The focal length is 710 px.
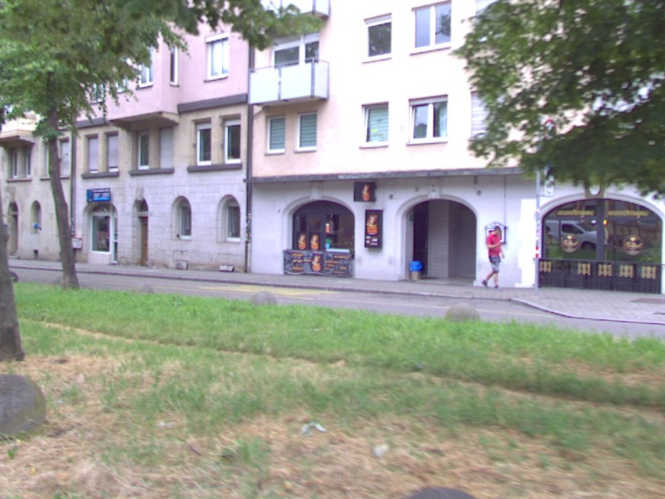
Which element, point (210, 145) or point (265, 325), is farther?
point (210, 145)

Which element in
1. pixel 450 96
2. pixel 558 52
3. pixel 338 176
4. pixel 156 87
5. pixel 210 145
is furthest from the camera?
pixel 210 145

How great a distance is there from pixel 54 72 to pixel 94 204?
69.1ft

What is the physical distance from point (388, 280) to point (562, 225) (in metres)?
6.07

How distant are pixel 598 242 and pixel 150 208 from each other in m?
19.8

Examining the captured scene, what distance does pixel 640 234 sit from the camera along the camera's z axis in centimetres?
2170

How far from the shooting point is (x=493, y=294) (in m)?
17.5

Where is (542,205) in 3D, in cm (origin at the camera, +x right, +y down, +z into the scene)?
(564, -117, 1904)

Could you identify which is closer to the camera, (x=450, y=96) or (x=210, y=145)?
(x=450, y=96)

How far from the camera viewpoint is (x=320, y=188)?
24.2m

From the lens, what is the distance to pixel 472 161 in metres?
20.4

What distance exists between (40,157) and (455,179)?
87.1ft

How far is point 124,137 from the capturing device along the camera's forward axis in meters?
32.5

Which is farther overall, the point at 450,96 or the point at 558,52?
the point at 450,96

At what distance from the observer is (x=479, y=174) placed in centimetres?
2017

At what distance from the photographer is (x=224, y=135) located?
28.0m

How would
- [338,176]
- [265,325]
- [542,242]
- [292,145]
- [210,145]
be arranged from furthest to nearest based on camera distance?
[210,145]
[292,145]
[338,176]
[542,242]
[265,325]

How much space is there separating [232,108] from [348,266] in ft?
27.1

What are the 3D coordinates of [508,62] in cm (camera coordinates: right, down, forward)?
(153, -157, 608)

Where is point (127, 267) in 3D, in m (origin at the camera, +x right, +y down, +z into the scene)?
(-8.84, 0.75, 30.31)

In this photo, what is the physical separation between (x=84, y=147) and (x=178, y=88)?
7995 mm

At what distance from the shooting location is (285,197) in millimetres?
25456

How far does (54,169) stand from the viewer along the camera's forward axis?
37237 mm
